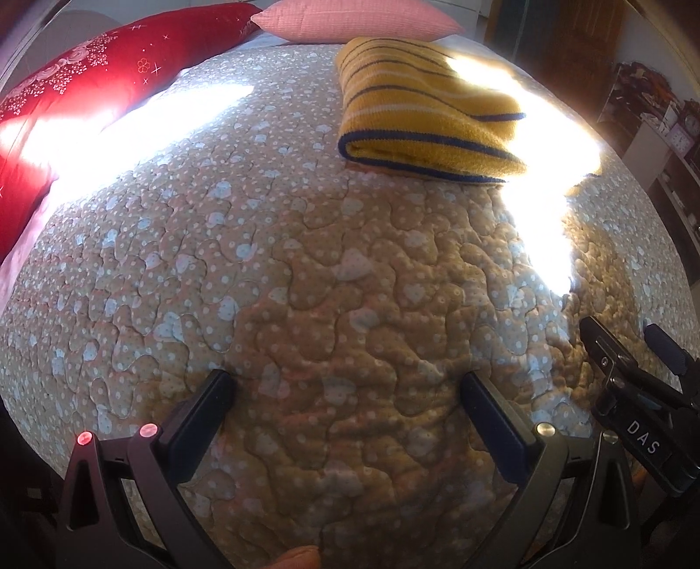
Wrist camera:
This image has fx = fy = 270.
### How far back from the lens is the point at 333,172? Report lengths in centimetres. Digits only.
15.9

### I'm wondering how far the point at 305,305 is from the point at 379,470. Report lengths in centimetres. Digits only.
7.4

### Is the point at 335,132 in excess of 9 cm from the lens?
yes

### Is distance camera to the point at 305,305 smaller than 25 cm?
yes

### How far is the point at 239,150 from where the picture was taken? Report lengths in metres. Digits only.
0.176

